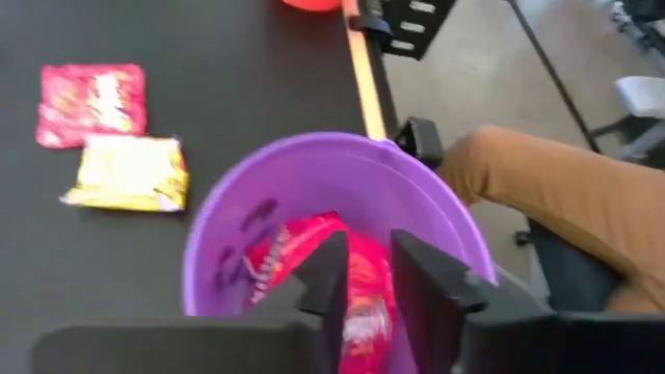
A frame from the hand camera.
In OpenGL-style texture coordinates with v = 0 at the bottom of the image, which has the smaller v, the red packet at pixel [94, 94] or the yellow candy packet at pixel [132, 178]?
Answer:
The yellow candy packet
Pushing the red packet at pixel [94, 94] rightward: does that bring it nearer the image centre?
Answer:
Yes
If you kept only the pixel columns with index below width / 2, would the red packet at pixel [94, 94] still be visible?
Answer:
Yes
